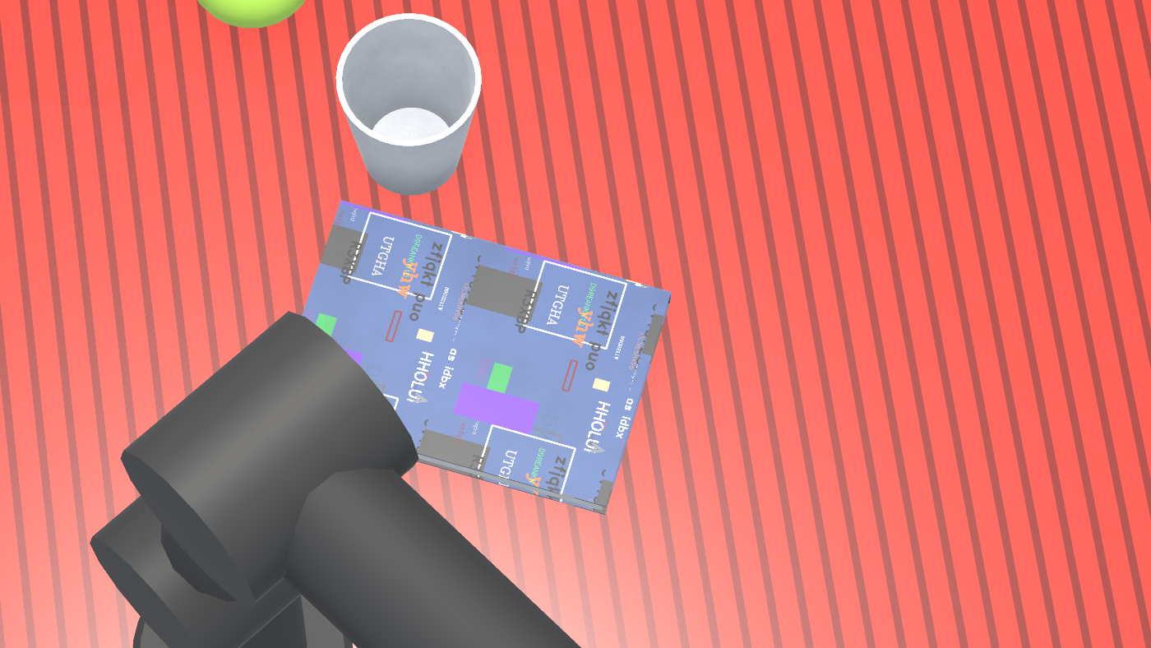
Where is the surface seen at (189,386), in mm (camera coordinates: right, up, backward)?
(-194, -31, -2226)

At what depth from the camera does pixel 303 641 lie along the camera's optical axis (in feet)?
6.952

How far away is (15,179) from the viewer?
7.430 ft

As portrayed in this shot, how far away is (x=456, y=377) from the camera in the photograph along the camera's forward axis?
221.6cm

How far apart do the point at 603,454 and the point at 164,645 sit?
0.786 feet

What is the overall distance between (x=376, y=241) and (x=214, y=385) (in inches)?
19.03

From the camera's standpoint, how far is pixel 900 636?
218.6 cm

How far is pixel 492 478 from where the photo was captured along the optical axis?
2.208m

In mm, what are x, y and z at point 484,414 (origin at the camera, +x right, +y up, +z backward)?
(-45, -45, -2210)

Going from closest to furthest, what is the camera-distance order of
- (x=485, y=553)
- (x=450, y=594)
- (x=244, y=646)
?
(x=450, y=594) → (x=244, y=646) → (x=485, y=553)

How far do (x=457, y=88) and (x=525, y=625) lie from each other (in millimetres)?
544

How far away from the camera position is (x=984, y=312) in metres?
2.249

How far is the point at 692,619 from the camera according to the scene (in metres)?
2.187

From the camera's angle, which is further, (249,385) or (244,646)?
(244,646)

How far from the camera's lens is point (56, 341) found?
87.92 inches

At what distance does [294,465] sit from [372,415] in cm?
3.7

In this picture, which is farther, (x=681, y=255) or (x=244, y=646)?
(x=681, y=255)
